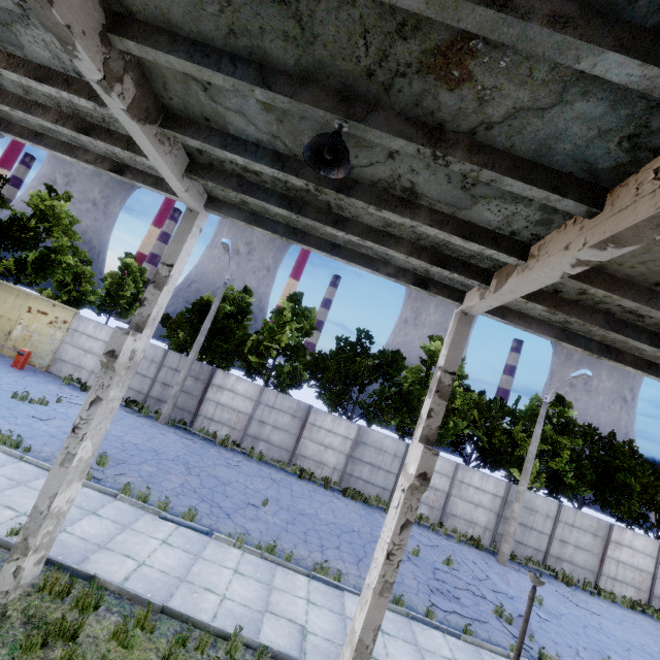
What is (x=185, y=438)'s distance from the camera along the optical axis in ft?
55.9

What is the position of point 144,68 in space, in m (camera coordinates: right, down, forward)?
(-2.41, -3.40, 4.30)

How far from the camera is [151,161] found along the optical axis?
5402 mm

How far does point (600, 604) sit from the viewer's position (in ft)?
53.6

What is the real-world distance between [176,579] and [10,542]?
332cm

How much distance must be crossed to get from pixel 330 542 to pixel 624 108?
13.5 metres

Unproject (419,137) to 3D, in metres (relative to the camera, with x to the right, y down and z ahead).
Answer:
(0.95, -2.06, 3.53)

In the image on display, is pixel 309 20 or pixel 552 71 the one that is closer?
pixel 552 71

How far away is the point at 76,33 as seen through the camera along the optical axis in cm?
336

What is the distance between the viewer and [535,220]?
4281 millimetres

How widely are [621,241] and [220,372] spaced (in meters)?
19.0

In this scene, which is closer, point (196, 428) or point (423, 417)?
point (423, 417)

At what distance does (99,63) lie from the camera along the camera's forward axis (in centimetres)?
369

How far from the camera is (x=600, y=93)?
2744 mm

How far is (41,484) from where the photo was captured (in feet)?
29.3

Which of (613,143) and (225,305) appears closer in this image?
(613,143)

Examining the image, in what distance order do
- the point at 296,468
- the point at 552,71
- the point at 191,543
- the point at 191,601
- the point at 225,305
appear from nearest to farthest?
the point at 552,71 → the point at 191,601 → the point at 191,543 → the point at 296,468 → the point at 225,305

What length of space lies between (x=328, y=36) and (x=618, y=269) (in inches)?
184

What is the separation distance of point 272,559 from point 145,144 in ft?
34.1

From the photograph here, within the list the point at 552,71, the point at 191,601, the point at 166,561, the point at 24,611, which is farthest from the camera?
the point at 166,561

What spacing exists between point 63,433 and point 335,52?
1510 cm

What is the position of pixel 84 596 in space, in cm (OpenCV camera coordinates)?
(-440, 477, 591)

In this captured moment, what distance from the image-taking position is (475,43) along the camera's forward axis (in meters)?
2.74
